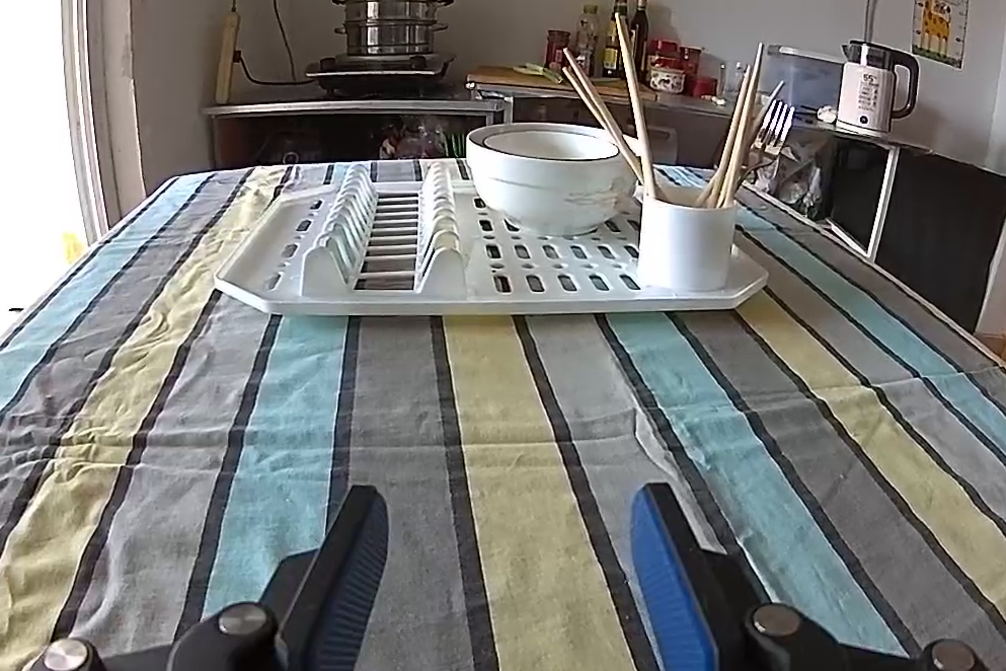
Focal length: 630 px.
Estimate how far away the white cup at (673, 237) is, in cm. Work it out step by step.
Physical size ≈ 6.5 cm
Opposite edges: (640, 233), (732, 245)
Size in pixels = √((732 − 640)² + (245 − 233)²) = 93 px
Distance from the camera = focal length × physical size ÷ size in pixels = 630 × 6.5 ÷ 93 = 44.0 cm
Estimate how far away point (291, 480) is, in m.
0.252
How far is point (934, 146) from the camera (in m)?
1.711
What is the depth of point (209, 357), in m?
0.336
